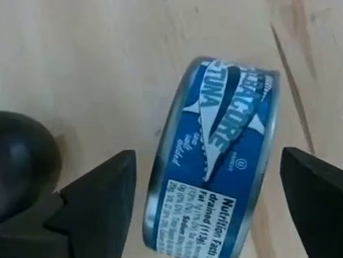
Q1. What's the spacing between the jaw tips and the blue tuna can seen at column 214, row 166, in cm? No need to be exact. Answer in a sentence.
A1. The gap from the gripper tips to the blue tuna can seen at column 214, row 166 is around 1 centimeter.

